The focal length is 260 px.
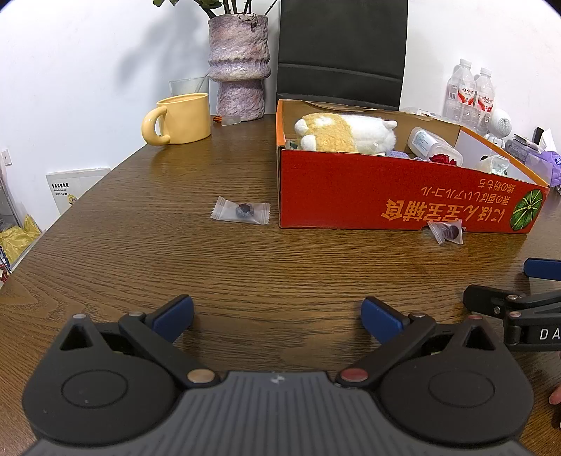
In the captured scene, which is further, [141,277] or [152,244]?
[152,244]

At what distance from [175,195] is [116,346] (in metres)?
0.215

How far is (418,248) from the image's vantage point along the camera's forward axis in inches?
8.03

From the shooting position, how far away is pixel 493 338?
0.207 feet

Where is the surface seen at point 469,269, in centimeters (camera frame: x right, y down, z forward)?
(16.4, 2.9, 18.2)

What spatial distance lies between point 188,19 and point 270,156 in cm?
49.4

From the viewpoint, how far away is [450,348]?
0.064 metres

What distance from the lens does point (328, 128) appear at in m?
0.246

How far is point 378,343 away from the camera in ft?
0.449

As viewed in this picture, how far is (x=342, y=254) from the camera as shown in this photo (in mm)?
199

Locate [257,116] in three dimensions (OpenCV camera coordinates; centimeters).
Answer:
(-4.8, -25.9, 53.0)

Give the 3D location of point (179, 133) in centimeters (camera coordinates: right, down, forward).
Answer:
(-16.9, -17.3, 39.9)

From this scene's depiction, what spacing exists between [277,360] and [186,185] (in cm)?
22.9

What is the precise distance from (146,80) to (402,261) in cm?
74.4

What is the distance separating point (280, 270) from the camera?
0.605 feet

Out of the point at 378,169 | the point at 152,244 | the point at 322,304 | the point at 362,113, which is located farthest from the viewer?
the point at 362,113

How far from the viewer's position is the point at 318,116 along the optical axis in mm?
264

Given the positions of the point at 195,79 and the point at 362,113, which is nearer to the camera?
the point at 362,113

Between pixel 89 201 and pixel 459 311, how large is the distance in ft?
1.310

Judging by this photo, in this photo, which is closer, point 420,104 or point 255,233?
point 255,233

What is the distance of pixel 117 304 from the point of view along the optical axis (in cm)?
15.4

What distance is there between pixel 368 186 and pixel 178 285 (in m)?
0.158

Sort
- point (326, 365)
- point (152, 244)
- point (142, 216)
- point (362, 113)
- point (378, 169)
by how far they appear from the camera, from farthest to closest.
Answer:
point (362, 113) > point (142, 216) > point (152, 244) > point (378, 169) > point (326, 365)
